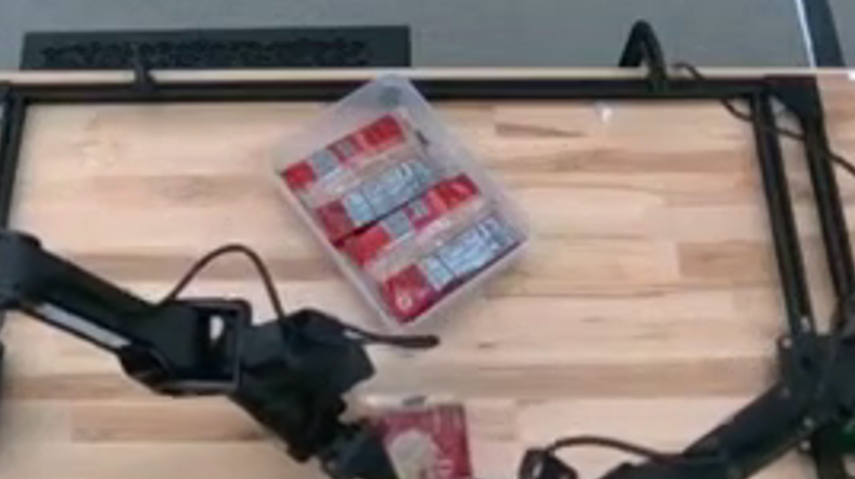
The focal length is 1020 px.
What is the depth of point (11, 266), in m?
0.711
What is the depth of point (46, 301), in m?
0.719
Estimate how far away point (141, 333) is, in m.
0.806
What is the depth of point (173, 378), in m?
0.830
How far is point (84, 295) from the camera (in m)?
0.755
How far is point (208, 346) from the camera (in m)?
0.865
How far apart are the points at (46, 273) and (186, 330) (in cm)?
15.7
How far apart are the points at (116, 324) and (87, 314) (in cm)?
3.2
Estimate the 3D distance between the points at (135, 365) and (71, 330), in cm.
7.9
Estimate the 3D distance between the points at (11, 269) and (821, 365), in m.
0.548
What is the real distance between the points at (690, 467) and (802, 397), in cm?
9.5
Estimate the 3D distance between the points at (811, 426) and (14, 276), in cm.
54.7
